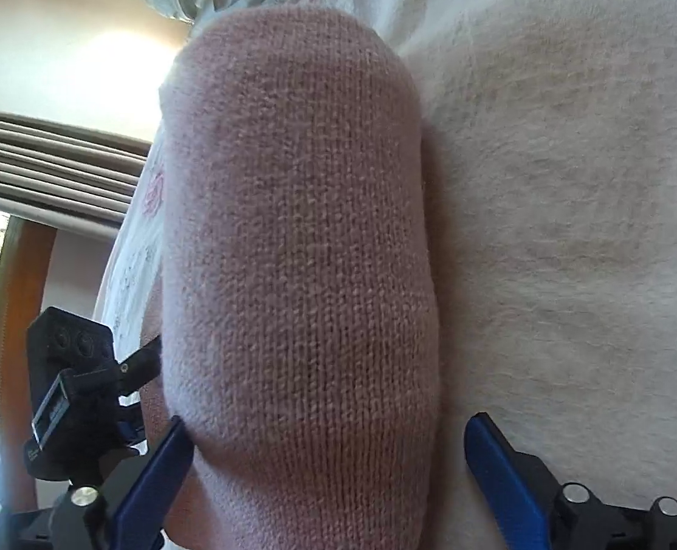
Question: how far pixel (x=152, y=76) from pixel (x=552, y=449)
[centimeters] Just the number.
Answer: 175.2

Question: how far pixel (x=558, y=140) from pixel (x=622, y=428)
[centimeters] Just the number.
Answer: 8.4

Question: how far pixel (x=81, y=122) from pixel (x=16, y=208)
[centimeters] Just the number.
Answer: 43.4

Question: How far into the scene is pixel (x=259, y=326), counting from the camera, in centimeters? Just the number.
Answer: 9.8

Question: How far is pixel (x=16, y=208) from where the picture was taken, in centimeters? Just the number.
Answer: 86.7

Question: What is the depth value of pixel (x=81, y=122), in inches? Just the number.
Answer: 43.2

